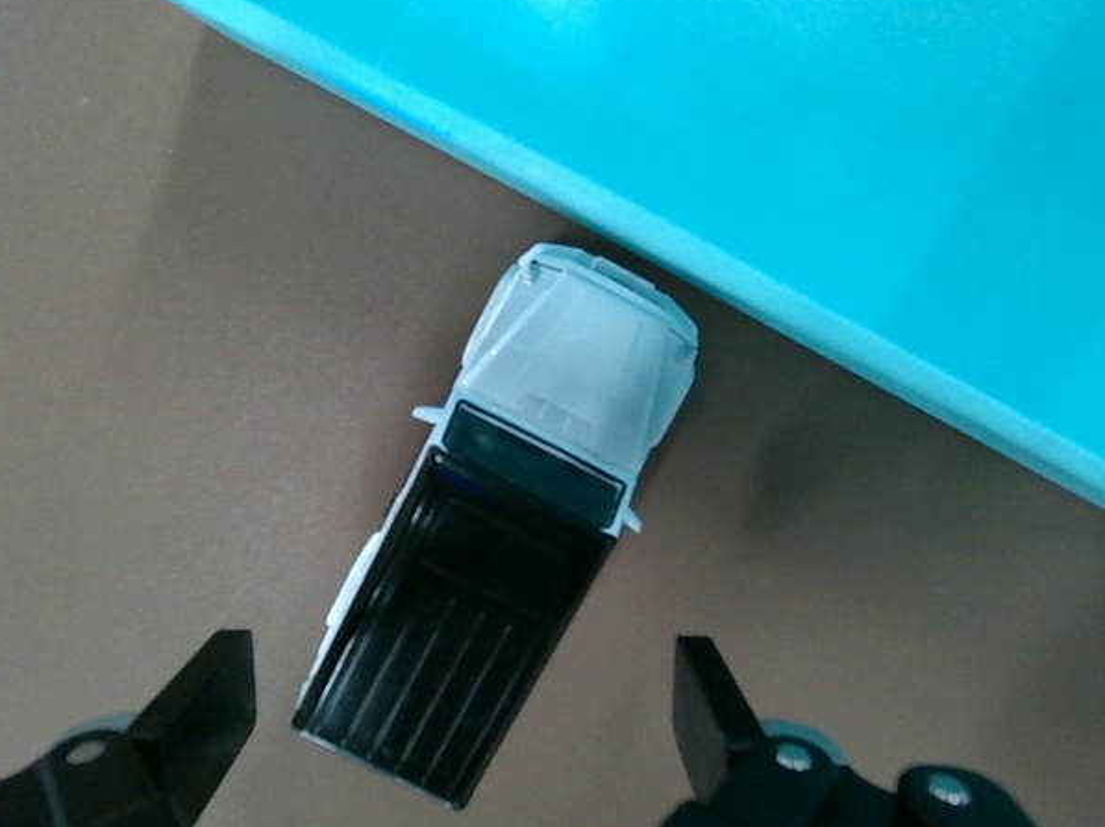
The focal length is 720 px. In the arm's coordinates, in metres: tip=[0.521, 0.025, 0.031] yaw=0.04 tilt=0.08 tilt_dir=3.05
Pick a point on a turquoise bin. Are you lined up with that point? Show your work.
Turquoise bin: pixel (848, 135)
Spot straight below the gripper: (469, 650)
Gap right in the picture ≈ 0.094 m
Gap up in the picture ≈ 0.120 m
Picture right, in the arm's axes = (cos(yaw), sin(yaw)) = (cos(0.04), sin(0.04)) = (0.999, 0.040)
Picture up, in the arm's axes = (-sin(yaw), cos(yaw)) = (-0.040, 0.999)
Move = gap right · picture right + gap up · picture up = 0.094 · (0.999, 0.040) + 0.120 · (-0.040, 0.999) = (0.089, 0.124) m
Goal = tip + move = (0.521, 0.025) + (0.089, 0.124) = (0.610, 0.149) m
Distance to move = √(0.089² + 0.124²) = 0.153 m
Lined up (within 0.02 m)? 0.153 ≥ 0.02, so no
